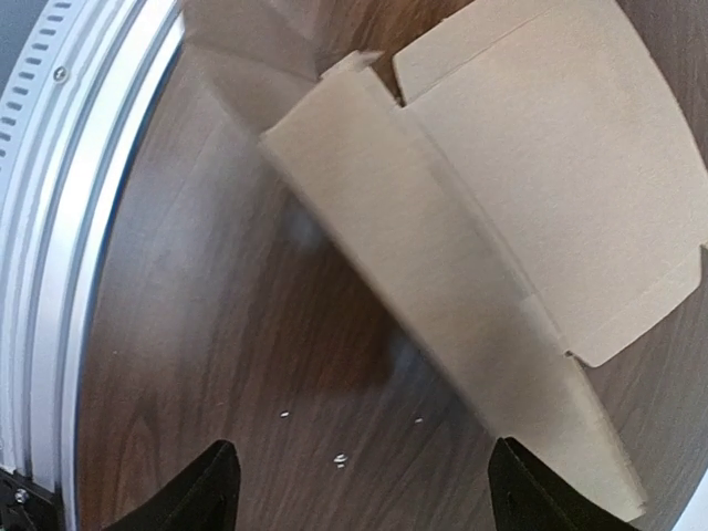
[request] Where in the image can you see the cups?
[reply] I'd need a view that shows the cups, and this one doesn't.
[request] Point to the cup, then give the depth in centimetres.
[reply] This photo doesn't show any cup.
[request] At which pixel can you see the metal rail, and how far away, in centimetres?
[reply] (44, 221), 17.4 centimeters
